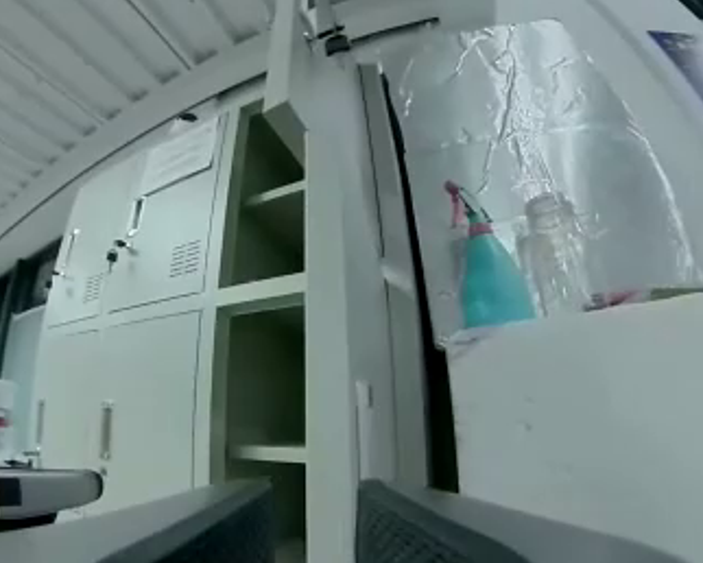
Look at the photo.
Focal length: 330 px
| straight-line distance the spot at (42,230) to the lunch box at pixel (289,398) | Lunch box not found |
